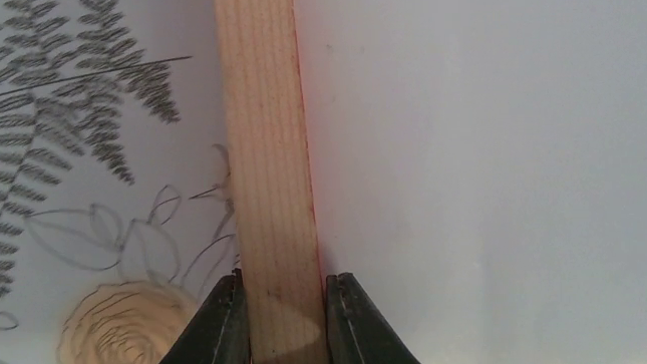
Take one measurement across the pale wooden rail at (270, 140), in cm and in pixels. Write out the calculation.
True size ≈ 1.5 cm
Edge pixels: (229, 145), (306, 137)
Apparent size = √((306 - 229)² + (145 - 137)²) = 77 px
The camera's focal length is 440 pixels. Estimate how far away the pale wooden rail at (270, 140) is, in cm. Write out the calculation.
Distance = focal length · true size / apparent size = 440 · 1.5 / 77 = 8.6 cm
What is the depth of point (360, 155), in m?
0.11
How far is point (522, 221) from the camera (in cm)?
11.1
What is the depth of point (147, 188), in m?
0.11
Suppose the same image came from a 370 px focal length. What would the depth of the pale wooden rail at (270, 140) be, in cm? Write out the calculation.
Distance = focal length · true size / apparent size = 370 · 1.5 / 77 = 7.2 cm
